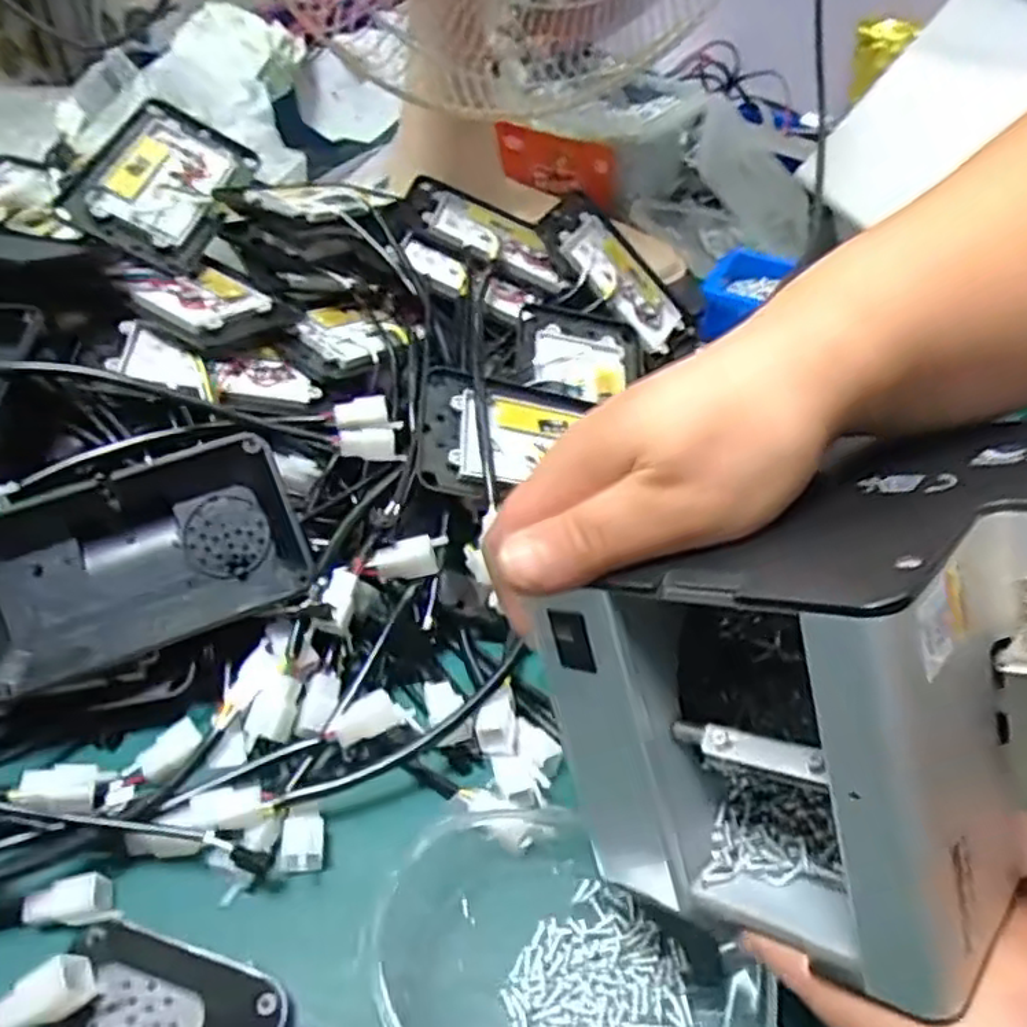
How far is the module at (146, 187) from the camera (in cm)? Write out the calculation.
Edges: (197, 120), (113, 248)
Real size ≈ 10.8 cm
Size in pixels = sqrt((197 - 113)^2 + (248 - 120)^2) = 153 px
Focal length ≈ 810 px
Distance = focal length * real size / size in pixels = 810 * 10.8 / 153 = 57.2 cm
